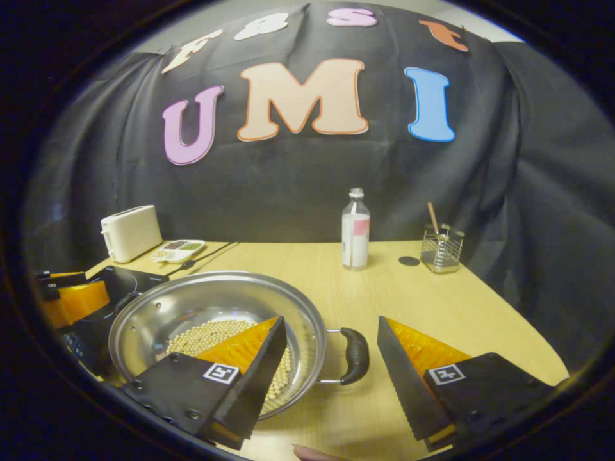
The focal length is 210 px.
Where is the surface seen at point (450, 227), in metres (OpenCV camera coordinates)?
(0.338, -0.010, 0.405)

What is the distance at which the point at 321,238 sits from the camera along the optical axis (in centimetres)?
62.9

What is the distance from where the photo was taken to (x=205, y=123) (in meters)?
0.521

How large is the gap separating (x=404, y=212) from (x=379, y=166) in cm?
17.6

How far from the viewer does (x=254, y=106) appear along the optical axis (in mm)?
484

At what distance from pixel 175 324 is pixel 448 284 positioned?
515mm

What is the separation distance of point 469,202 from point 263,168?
2.136 ft

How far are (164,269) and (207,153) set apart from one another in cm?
41.1

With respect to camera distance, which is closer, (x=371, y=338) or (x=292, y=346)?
(x=292, y=346)

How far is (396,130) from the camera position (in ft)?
1.546

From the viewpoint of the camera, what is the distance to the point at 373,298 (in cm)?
34.2

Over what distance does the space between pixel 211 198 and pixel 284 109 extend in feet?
1.254

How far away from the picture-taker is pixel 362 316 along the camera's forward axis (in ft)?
0.968

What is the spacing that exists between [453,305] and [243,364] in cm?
35.9

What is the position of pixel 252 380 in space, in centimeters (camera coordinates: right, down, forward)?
(-2.9, 7.6, 6.7)

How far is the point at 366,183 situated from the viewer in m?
0.547

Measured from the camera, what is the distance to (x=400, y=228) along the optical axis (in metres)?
0.587

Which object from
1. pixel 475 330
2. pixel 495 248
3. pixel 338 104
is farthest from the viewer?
pixel 495 248

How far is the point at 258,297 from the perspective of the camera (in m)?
0.284

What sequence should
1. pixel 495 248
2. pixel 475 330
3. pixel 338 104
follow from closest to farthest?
pixel 475 330
pixel 338 104
pixel 495 248

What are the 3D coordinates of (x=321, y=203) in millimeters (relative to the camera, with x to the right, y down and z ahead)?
(39, -89, 586)

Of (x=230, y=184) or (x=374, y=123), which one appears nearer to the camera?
(x=374, y=123)

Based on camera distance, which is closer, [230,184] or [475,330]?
[475,330]
